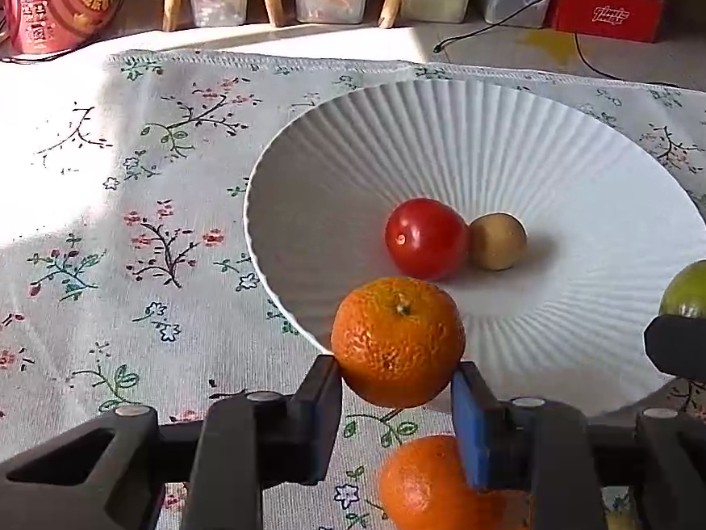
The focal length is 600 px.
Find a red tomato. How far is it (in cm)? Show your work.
Pixel: (424, 230)
Edges: (385, 239), (467, 239)
Span in pixels = 467 - 385 = 82 px
Actual span ≈ 3.5 cm
Distance from the camera = focal length × actual span / span in pixels = 600 × 3.5 / 82 = 25.6 cm
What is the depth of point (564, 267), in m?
0.279
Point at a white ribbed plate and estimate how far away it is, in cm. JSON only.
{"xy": [558, 325], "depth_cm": 24.7}
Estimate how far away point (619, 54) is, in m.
1.253
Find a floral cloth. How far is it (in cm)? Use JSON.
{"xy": [39, 259], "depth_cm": 25.1}
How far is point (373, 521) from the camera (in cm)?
19.3
